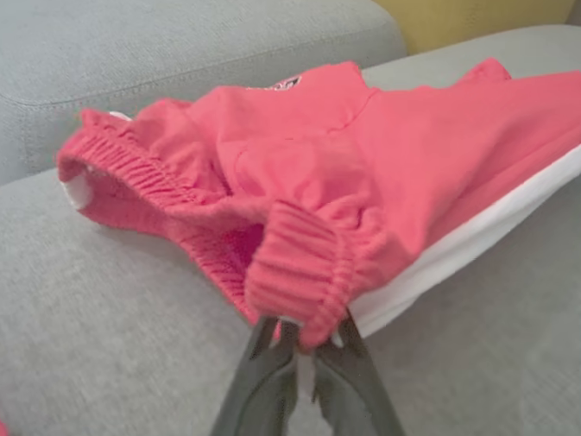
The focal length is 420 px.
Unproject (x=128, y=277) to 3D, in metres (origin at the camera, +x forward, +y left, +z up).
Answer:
(0.184, 0.071, -0.026)

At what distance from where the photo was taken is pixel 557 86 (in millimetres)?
247

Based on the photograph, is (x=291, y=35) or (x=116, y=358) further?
(x=291, y=35)

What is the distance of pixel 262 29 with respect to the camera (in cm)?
53.0

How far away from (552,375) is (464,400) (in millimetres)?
37

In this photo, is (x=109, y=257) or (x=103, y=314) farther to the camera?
(x=109, y=257)

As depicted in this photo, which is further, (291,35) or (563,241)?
(291,35)

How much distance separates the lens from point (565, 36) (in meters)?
0.479

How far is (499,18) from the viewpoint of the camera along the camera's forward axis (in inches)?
24.45

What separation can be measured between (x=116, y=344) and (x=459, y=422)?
0.128 meters

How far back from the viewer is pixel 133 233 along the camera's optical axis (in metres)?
0.208

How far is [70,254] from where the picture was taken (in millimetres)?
197

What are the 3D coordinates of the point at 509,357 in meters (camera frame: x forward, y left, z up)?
(0.153, -0.084, -0.053)

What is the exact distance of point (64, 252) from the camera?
19.8cm

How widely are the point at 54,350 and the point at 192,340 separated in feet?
0.169

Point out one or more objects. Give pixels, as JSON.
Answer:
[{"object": "garment", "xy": [407, 153]}]

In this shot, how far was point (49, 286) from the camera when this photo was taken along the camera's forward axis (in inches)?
7.14
